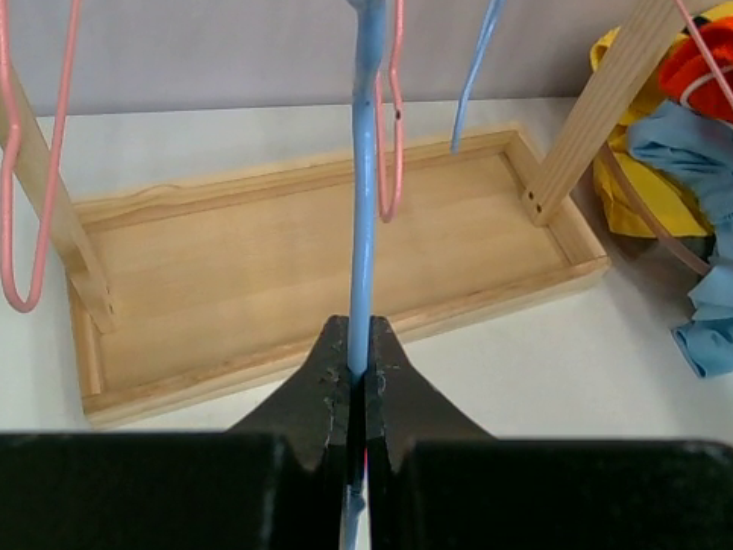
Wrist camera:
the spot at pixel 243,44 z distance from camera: 70.4 cm
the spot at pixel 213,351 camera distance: 59.4 cm
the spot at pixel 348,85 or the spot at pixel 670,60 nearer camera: The spot at pixel 670,60
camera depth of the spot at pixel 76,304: 55.2 cm
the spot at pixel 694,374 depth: 66.8 cm
